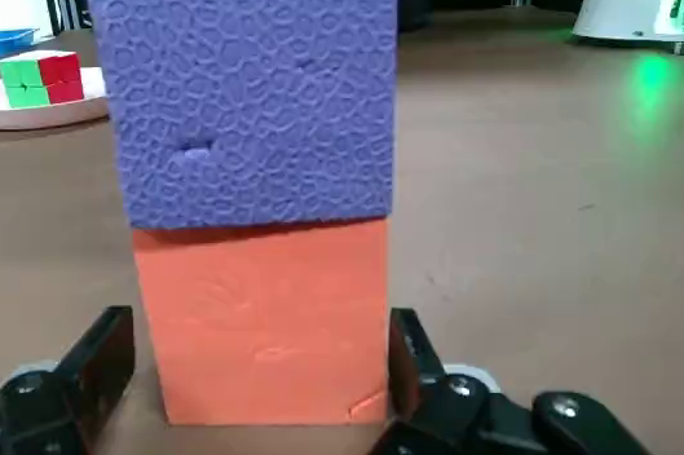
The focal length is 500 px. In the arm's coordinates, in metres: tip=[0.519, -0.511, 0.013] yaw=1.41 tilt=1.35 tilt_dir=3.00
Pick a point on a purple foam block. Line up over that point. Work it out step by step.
Purple foam block: pixel (251, 73)
Where the gripper would land: (268, 357)
Error right in the image: about 0.007 m, ignoring height (the point only appears left of the landing spot because of the viewpoint)
Error up in the image: about -0.023 m, ignoring height (the point only appears above the landing spot because of the viewpoint)
Image right, in the arm's axes = (cos(yaw), sin(yaw)) = (cos(1.41), sin(1.41)) = (0.160, 0.987)
Image up, in the arm's axes = (-sin(yaw), cos(yaw)) = (-0.987, 0.160)
Move = error right * image right + error up * image up = 0.007 * (0.160, 0.987) + (-0.023) * (-0.987, 0.160) = (0.024, 0.003) m
Target = tip + move = (0.519, -0.511) + (0.024, 0.003) = (0.543, -0.508) m
Distance to move = sqrt(0.024^2 + 0.003^2) = 0.024 m
Already lined up (within 0.02 m)? 0.024 >= 0.02, so no
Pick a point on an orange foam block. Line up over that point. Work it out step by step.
Orange foam block: pixel (261, 319)
Where the gripper would land: (268, 357)
Error right in the image: about 0.003 m
Error up in the image: about -0.023 m, ignoring height (the point only appears above the landing spot because of the viewpoint)
Image right, in the arm's axes = (cos(yaw), sin(yaw)) = (cos(1.41), sin(1.41)) = (0.160, 0.987)
Image up, in the arm's axes = (-sin(yaw), cos(yaw)) = (-0.987, 0.160)
Move = error right * image right + error up * image up = 0.003 * (0.160, 0.987) + (-0.023) * (-0.987, 0.160) = (0.023, -0.001) m
Target = tip + move = (0.519, -0.511) + (0.023, -0.001) = (0.542, -0.512) m
Distance to move = sqrt(0.023^2 + (-0.001)^2) = 0.023 m
Already lined up (within 0.02 m)? 0.023 >= 0.02, so no
